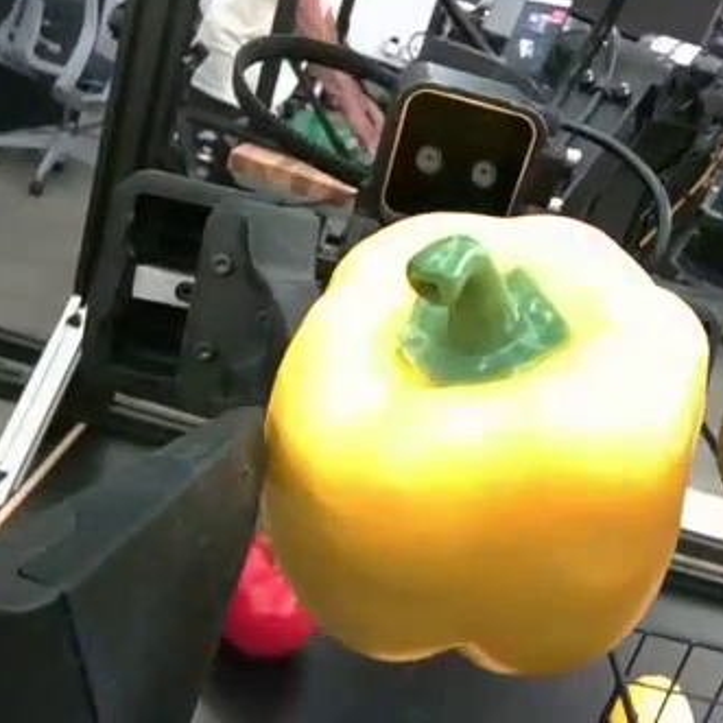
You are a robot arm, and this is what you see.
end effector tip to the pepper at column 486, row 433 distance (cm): 1.3
